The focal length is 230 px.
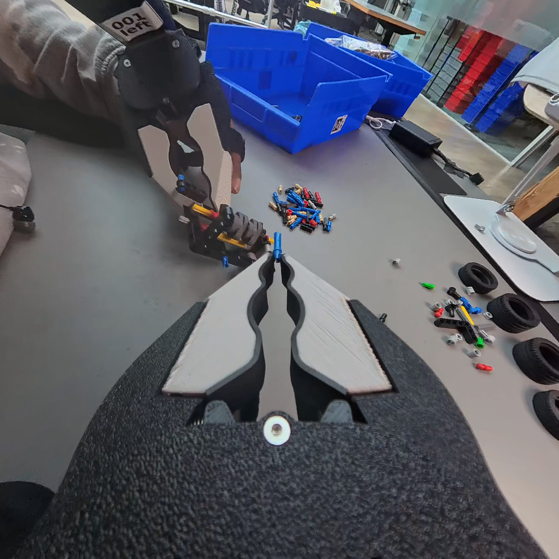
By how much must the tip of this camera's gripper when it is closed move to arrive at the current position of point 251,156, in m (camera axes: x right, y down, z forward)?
(-0.043, -0.175, 0.209)

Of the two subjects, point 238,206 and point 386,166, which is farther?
point 386,166

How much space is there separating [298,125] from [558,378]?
413 millimetres

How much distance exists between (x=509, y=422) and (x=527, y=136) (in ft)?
18.991

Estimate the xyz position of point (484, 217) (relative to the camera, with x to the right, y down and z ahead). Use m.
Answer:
(0.368, -0.112, 0.421)

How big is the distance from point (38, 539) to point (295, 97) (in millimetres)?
697

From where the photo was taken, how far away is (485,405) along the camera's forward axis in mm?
209

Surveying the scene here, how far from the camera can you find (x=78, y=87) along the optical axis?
268 millimetres

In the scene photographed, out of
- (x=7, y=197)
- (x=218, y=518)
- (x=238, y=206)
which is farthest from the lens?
(x=238, y=206)

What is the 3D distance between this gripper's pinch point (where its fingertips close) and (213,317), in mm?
75

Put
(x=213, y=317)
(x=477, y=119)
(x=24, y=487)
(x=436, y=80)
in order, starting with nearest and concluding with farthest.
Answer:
(x=213, y=317) → (x=24, y=487) → (x=477, y=119) → (x=436, y=80)

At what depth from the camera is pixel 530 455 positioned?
193 millimetres

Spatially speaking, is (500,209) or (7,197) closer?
(7,197)

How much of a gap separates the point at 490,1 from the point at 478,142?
1897mm

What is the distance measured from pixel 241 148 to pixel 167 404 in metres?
0.245

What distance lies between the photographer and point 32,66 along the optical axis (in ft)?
0.846

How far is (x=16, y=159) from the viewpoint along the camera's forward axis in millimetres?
226

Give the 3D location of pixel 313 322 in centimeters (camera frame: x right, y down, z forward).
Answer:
(1.3, 1.6, 8.6)

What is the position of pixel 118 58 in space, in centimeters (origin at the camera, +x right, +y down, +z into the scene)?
(-13.4, -18.4, 19.6)

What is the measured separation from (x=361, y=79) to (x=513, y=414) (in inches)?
18.96

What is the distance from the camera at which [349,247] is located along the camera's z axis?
29.1cm

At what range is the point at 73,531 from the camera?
3.9cm

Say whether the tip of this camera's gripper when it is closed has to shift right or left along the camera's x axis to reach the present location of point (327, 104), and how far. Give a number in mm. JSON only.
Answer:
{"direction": "right", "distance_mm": 74}

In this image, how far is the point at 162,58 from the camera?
0.627ft

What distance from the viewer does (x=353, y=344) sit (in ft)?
0.253

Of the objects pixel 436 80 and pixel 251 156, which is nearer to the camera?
pixel 251 156

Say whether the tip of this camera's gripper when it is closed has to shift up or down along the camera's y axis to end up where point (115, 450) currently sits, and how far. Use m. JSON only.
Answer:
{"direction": "down", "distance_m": 0.052}
